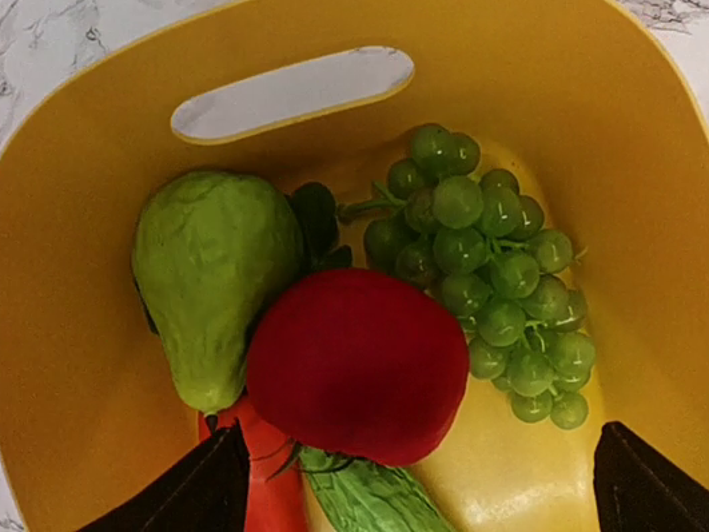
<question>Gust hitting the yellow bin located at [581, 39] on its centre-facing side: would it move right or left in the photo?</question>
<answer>right</answer>
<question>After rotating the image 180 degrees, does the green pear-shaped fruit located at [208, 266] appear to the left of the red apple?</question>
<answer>no</answer>
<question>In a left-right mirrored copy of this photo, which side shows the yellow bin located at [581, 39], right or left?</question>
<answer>left</answer>
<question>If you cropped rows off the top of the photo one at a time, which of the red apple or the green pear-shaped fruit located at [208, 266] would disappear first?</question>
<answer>the green pear-shaped fruit</answer>
